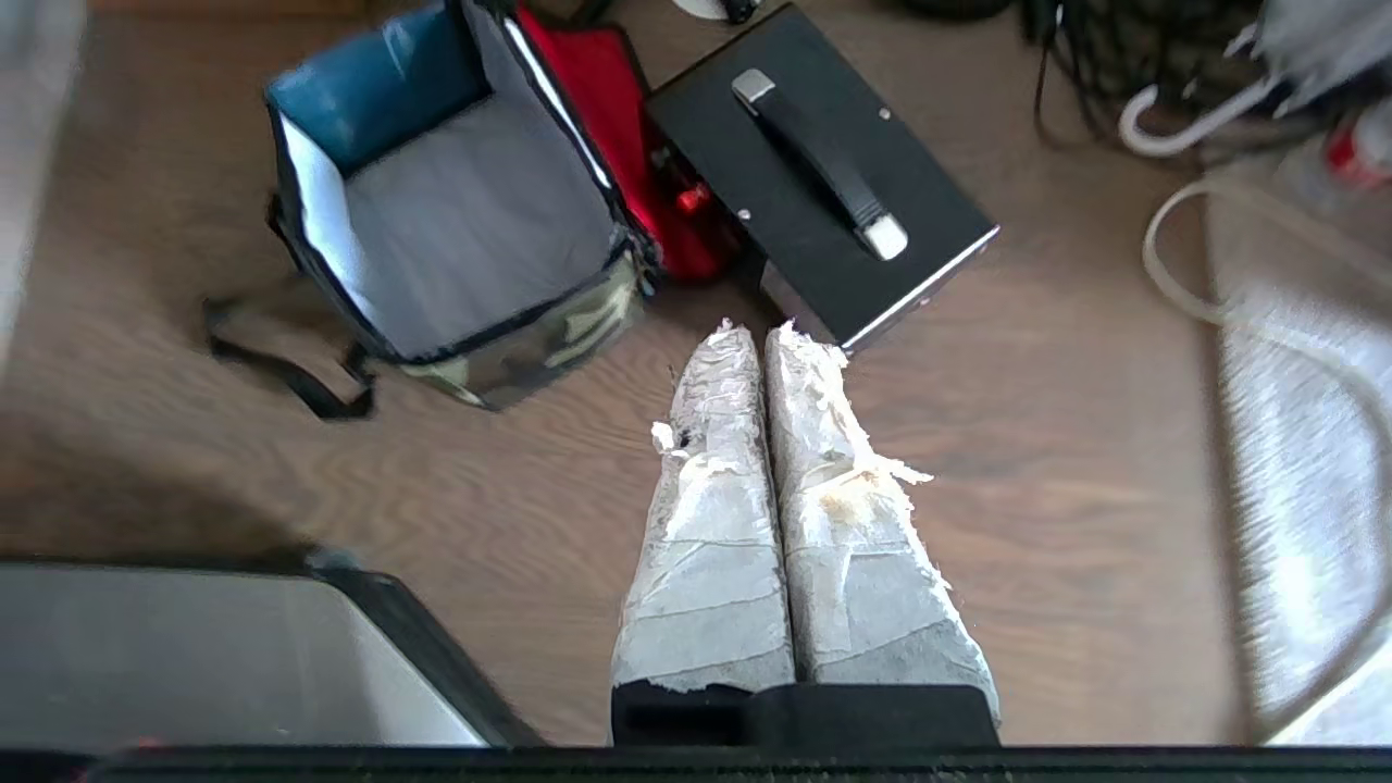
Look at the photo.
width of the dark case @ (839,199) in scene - 16.9 centimeters
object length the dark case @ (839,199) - 27.6 centimeters
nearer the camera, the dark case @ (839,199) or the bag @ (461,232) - the dark case
